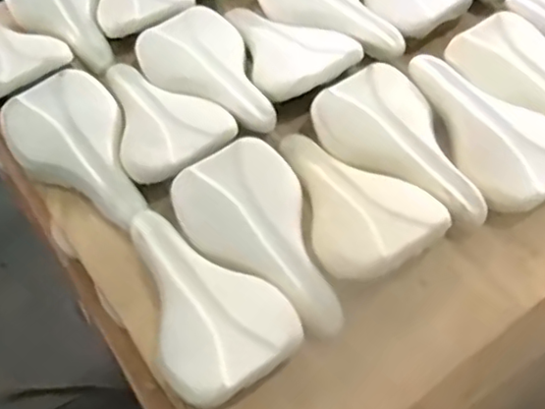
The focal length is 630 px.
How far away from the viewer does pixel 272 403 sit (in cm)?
55.6

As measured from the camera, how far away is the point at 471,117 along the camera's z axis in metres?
0.677

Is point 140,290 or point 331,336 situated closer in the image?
point 331,336

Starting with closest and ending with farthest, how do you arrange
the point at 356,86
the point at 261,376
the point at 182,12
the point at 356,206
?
the point at 261,376 → the point at 356,206 → the point at 356,86 → the point at 182,12

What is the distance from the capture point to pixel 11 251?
186.7 centimetres

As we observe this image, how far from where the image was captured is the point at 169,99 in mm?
746

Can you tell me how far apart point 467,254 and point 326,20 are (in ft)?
1.152

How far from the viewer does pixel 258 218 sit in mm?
633

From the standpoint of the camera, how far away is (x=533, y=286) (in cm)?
62.6

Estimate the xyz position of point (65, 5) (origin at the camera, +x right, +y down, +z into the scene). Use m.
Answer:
(-0.283, -0.271, 0.870)

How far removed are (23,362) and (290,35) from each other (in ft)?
3.690

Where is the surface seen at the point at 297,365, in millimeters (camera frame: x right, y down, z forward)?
(22, 147, 573)

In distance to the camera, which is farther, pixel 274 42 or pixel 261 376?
pixel 274 42

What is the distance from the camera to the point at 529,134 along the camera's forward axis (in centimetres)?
66.1

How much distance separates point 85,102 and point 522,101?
1.639 ft

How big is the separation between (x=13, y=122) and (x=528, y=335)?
0.647 meters

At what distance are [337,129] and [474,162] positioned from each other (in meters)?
0.151

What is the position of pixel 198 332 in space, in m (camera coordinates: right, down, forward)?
(-0.066, 0.115, 0.565)

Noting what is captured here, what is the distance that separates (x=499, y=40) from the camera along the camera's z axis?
0.745m

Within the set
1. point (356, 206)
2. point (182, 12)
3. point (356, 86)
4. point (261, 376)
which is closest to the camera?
point (261, 376)

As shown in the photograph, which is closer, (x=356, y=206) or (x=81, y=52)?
(x=356, y=206)

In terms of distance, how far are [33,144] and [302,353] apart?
390 millimetres

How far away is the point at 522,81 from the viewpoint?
0.710 meters
